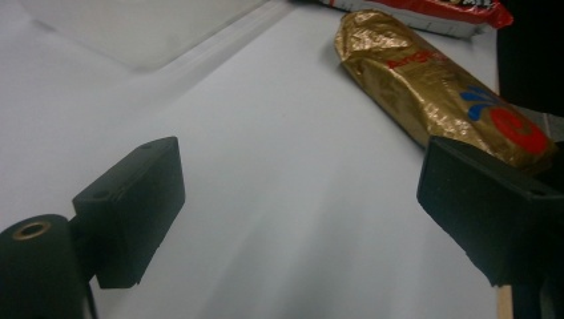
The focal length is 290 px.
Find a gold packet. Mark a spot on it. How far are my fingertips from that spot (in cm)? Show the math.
Where the fingertips would meet: at (294, 147), depth ≈ 10.8 cm
Gold packet: at (439, 85), depth ≈ 19.4 cm
Forward = object depth − fingertip depth = 19.4 − 10.8 = 8.6 cm
Right of the fingertips ≈ 10.2 cm
Down from the fingertips ≈ -4.5 cm
Total distance = √(forward² + right² + down²) = √(8.6² + 10.2² + (-4.5)²) = 14.1 cm
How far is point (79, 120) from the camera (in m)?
0.172
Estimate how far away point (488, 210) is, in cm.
7.1
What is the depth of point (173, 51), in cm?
21.4
